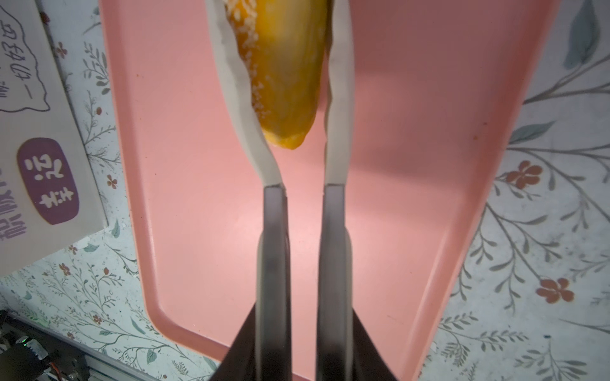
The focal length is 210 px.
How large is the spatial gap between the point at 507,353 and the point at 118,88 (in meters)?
0.350

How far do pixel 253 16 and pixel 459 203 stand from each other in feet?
0.477

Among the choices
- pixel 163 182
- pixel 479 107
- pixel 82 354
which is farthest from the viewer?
pixel 82 354

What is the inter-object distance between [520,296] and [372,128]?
0.473 feet

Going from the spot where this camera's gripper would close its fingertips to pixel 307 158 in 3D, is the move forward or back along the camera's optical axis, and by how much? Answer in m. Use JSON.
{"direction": "forward", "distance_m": 0.058}

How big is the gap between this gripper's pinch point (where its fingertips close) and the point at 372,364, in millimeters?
41

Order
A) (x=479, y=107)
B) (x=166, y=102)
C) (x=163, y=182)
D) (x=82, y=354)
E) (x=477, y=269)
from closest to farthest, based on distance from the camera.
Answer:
(x=479, y=107), (x=477, y=269), (x=166, y=102), (x=163, y=182), (x=82, y=354)

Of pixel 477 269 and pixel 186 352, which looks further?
pixel 186 352

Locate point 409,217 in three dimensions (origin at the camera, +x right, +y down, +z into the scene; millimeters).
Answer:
(72, 20, 144)

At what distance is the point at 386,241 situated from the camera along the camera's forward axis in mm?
153

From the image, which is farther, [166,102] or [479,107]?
[166,102]

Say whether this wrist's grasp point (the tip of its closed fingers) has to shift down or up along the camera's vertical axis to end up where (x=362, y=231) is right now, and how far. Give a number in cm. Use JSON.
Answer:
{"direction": "up", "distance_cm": 1.9}

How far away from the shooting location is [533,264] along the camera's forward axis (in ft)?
0.442

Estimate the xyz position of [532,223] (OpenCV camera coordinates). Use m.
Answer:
(0.139, 0.022, 0.129)

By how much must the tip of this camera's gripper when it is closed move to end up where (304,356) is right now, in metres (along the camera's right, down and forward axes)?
(0.003, 0.103, 0.109)

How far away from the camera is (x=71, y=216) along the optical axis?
20.3 cm

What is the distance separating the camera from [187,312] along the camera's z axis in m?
0.234

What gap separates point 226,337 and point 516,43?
311 mm

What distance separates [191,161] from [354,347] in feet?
0.562

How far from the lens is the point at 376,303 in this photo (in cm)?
16.8

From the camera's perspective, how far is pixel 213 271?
0.679 ft

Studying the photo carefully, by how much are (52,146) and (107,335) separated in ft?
0.860

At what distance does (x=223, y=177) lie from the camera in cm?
17.5

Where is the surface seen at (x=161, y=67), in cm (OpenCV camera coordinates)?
(-10.9, -8.5, 16.4)

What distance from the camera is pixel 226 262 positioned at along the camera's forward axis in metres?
0.199

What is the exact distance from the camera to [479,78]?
0.371 feet

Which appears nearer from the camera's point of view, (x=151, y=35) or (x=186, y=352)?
(x=151, y=35)
